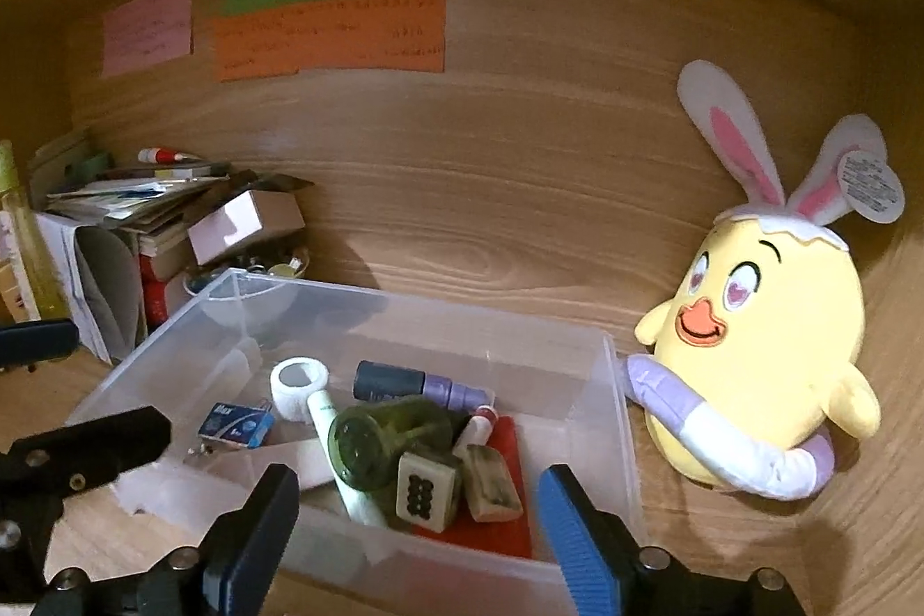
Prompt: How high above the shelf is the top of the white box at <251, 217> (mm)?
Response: ~118 millimeters

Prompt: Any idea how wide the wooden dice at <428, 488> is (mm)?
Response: ~28 millimeters

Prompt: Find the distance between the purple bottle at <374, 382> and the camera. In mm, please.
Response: ~272 millimeters

